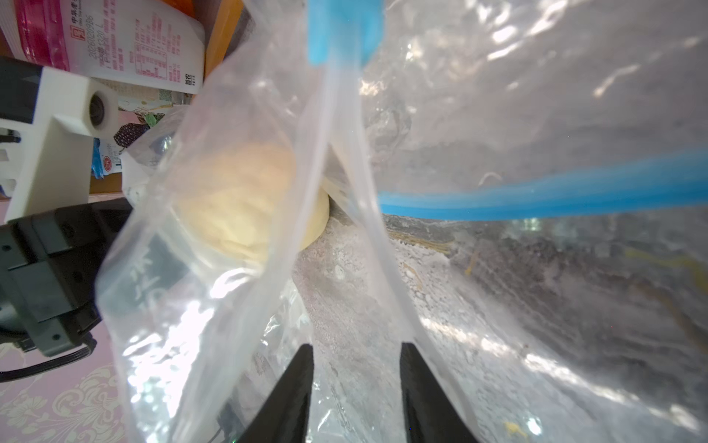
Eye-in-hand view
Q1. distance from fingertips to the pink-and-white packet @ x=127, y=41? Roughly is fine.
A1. roughly 29 cm

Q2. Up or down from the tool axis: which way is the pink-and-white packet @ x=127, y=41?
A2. up

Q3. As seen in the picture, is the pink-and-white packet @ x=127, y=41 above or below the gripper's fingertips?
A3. above

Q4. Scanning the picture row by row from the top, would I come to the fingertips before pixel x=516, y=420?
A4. yes

